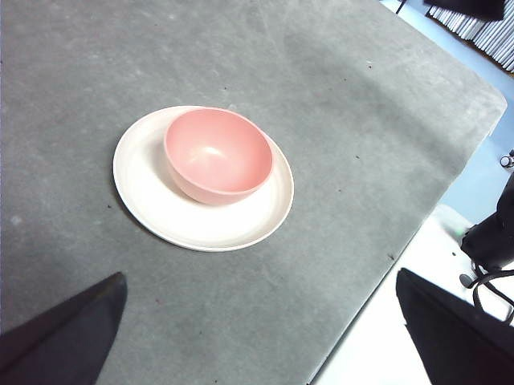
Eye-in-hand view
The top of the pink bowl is 2.2 inches above the table.
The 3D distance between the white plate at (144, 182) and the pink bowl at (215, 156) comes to 3.8 inches.
